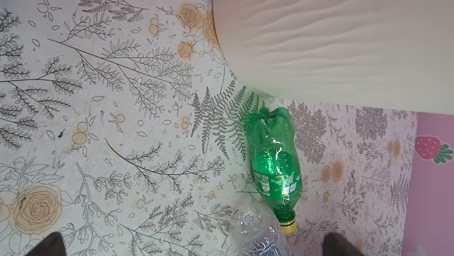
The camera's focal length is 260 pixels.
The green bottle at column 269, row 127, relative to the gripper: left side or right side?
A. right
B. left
A.

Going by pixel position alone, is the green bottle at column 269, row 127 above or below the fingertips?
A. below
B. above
B.

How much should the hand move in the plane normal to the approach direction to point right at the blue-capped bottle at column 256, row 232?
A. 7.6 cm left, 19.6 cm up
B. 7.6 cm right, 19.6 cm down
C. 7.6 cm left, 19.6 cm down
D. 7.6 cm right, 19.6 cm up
B.

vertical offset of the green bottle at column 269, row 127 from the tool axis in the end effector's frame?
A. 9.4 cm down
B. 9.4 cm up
A.

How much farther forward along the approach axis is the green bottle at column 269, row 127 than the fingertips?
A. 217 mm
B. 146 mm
A.

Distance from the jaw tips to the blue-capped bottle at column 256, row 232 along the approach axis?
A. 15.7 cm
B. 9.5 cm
A.

